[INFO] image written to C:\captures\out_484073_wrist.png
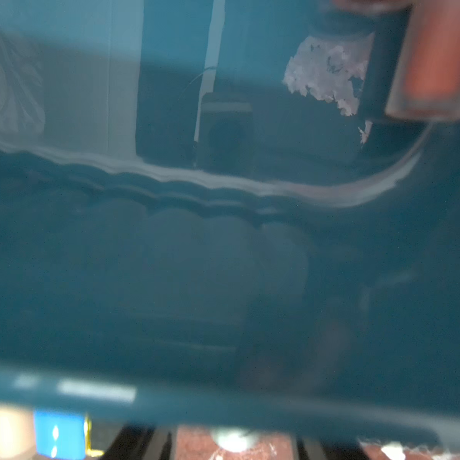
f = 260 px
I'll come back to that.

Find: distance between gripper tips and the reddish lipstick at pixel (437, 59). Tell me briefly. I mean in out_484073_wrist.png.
Close to 4.2 in.
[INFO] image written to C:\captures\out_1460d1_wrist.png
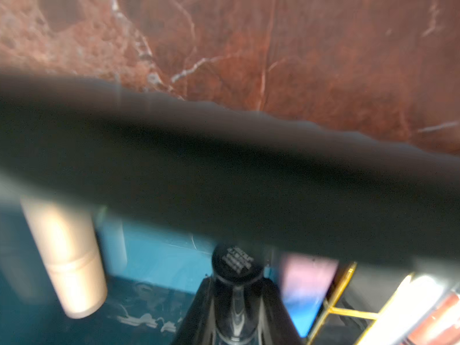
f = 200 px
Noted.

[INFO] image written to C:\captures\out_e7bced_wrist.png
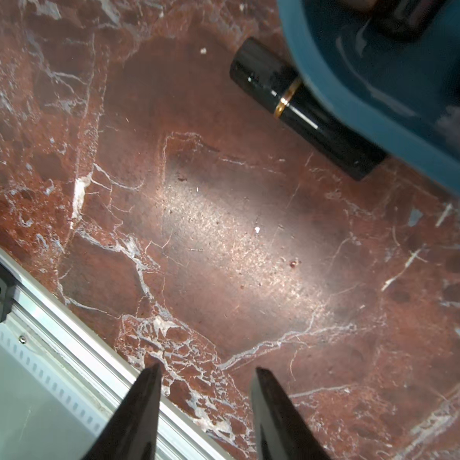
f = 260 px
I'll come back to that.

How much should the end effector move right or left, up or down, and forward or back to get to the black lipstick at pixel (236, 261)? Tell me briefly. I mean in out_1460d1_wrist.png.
Approximately 0.0 in to the left, 1.0 in up and 0.3 in back.
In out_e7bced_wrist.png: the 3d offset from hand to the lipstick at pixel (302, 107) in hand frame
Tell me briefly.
Approximately 1.7 in to the right, 3.2 in up and 2.5 in forward.
